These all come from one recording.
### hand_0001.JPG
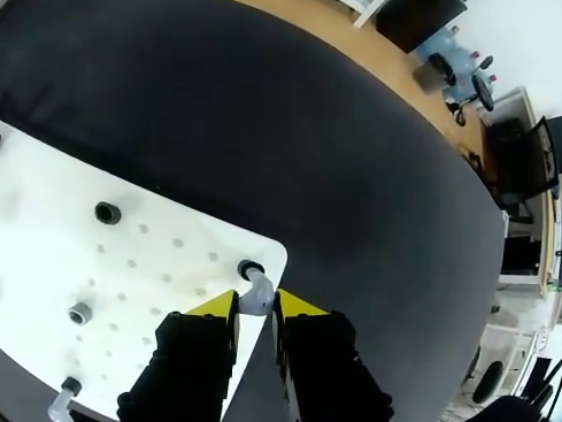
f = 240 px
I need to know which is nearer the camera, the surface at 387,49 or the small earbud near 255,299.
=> small earbud near 255,299
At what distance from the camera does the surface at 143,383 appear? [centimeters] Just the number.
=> 5.5
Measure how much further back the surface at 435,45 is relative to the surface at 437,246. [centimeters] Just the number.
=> 106.6
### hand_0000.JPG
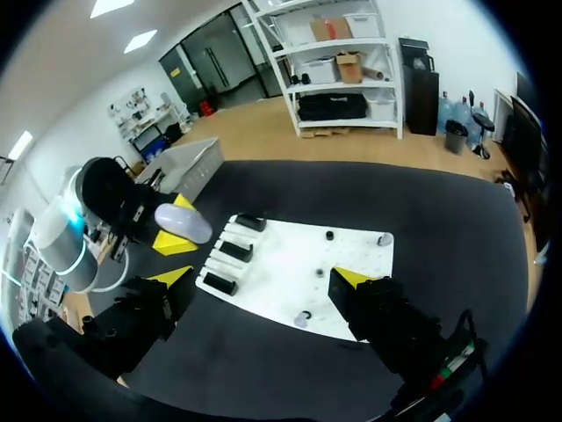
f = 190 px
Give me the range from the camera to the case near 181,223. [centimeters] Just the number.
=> 14.3
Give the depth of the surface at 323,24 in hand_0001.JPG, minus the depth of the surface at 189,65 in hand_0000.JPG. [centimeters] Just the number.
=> -189.5
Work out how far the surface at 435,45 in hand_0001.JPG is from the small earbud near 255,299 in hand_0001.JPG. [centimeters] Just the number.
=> 213.6
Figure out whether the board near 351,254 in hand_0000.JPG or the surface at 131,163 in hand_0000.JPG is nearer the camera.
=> board near 351,254 in hand_0000.JPG
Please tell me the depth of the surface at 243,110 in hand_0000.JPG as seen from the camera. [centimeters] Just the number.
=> 337.1
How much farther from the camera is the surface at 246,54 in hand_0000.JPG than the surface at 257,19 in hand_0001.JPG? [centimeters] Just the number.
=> 259.1
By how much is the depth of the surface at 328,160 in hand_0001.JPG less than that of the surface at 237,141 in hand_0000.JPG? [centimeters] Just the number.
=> 225.1
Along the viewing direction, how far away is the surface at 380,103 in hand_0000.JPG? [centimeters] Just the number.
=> 131.7
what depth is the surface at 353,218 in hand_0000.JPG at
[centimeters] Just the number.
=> 28.2
